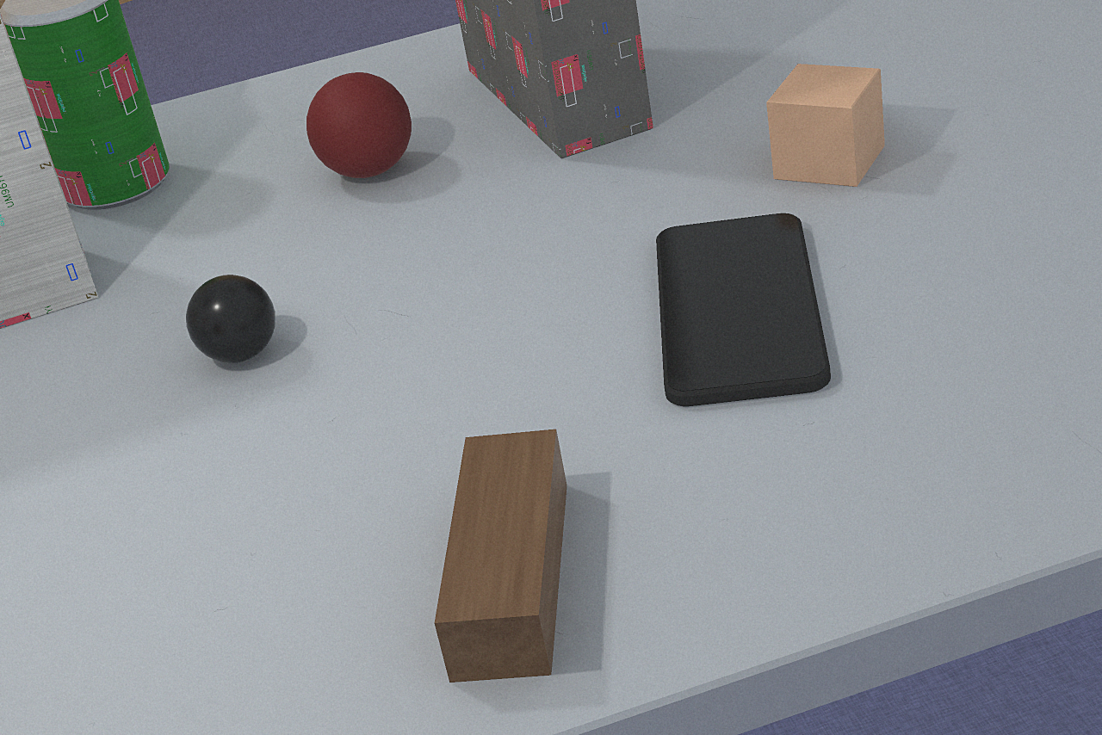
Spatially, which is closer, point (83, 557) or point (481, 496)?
point (481, 496)

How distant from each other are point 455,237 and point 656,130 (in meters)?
0.146

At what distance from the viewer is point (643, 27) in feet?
3.666

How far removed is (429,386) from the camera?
2.645ft

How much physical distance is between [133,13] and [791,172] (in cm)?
297.4

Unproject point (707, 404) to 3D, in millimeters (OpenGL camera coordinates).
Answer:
(68, -16, -759)

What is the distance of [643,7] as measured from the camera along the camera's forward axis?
114.5 cm

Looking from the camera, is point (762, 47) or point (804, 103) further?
point (762, 47)

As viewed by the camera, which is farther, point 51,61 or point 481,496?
point 51,61

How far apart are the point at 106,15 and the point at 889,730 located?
1.047 meters

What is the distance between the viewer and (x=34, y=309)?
91.7cm

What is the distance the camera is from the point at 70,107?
3.206ft

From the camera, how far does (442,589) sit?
0.638 meters

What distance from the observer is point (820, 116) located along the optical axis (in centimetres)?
88.6

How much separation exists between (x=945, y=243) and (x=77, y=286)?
44.8 centimetres

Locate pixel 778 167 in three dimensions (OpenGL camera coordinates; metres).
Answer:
(0.120, 0.105, -0.915)

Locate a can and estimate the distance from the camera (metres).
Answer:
[88, 99], 0.977 metres

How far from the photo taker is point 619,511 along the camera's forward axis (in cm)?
70.7

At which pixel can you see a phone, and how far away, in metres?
(739,311), 0.803 metres
